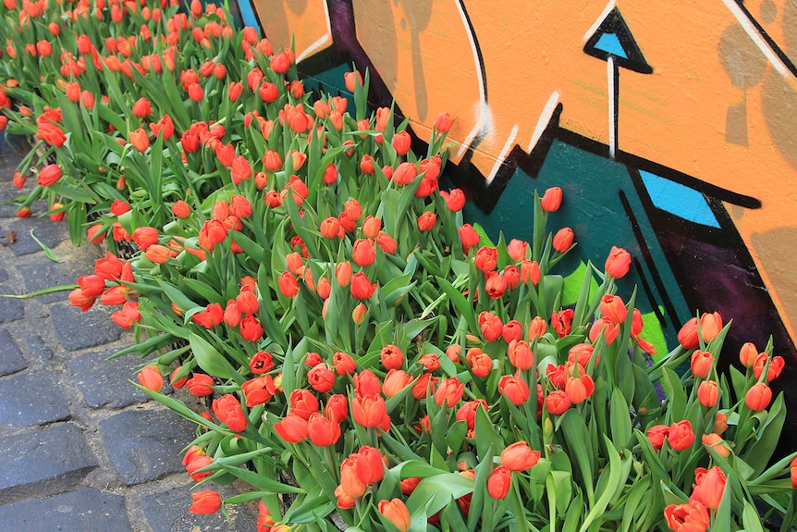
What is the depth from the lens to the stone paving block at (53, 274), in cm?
339.5
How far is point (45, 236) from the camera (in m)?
3.70
